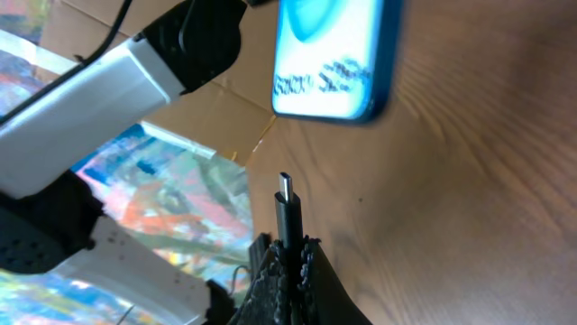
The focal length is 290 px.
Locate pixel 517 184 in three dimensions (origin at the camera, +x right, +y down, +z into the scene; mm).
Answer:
(231, 23, 288)

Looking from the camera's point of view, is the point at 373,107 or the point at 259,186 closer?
the point at 373,107

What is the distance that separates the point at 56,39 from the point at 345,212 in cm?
78.6

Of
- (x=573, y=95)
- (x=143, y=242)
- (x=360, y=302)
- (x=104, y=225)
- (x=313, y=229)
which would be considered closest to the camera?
(x=573, y=95)

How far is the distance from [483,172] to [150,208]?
0.999 meters

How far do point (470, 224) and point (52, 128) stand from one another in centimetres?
40.0

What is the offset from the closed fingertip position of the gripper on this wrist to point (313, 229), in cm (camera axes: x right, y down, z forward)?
(5.0, 9.0, 43.8)

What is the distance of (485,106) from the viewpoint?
0.348 metres

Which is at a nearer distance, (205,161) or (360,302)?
(360,302)

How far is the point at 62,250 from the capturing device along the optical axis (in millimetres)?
277

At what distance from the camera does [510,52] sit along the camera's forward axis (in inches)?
13.69

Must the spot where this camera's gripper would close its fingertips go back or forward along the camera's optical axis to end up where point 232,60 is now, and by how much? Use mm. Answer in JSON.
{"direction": "forward", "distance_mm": 136}

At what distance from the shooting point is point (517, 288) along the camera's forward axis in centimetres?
25.7

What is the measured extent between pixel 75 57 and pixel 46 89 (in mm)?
636

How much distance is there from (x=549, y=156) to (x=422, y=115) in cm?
17.0

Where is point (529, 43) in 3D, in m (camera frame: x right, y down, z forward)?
(0.281, -0.135, 0.333)

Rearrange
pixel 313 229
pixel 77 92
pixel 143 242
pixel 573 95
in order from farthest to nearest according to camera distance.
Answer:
1. pixel 143 242
2. pixel 313 229
3. pixel 573 95
4. pixel 77 92

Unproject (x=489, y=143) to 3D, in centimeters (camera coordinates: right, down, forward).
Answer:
(23.0, -2.0, 32.7)

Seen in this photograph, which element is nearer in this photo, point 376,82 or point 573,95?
point 376,82

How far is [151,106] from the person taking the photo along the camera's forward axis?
0.777ft

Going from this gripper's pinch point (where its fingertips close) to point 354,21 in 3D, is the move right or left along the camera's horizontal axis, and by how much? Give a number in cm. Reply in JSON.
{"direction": "right", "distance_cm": 1.8}

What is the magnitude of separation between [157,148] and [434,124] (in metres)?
0.799

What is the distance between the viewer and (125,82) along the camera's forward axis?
22.2 centimetres

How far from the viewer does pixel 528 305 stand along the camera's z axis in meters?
0.246

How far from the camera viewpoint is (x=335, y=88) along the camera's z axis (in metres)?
0.085

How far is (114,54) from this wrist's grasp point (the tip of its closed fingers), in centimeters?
20.9

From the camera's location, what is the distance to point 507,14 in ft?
1.220
